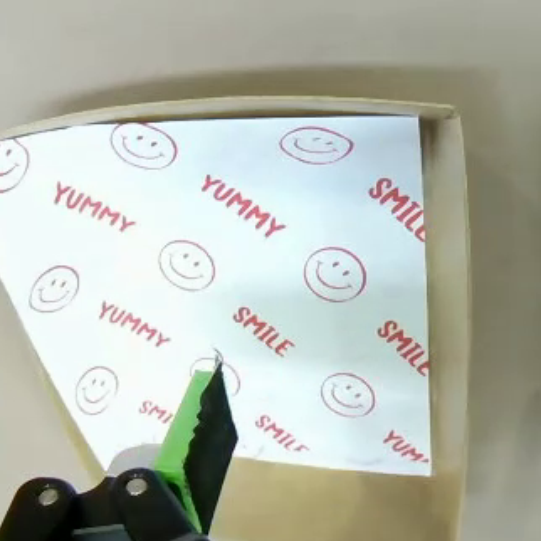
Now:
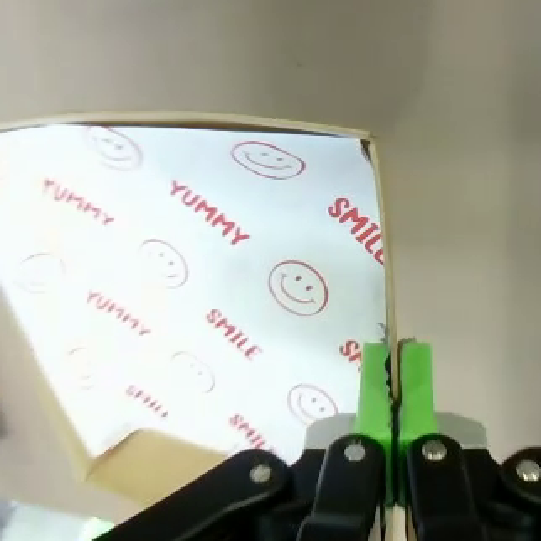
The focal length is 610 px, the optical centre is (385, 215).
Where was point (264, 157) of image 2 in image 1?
moved
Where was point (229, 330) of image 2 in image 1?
moved
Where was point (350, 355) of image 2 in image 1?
moved
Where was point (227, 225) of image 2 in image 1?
moved
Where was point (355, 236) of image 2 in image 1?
moved
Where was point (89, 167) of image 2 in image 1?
moved
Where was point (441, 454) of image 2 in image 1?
on the gripper
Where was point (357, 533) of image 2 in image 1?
on the gripper
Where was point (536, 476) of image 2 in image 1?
on the gripper
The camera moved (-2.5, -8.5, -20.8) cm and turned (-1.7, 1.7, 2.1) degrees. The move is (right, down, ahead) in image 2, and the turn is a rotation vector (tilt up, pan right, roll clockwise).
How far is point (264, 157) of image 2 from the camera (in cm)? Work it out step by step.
Same point in image 1: it moved, so can't triangulate
Depth by eye ≈ 14.1 cm
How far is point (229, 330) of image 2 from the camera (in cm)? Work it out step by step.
Same point in image 1: it moved, so can't triangulate
Depth by eye ≈ 16.5 cm
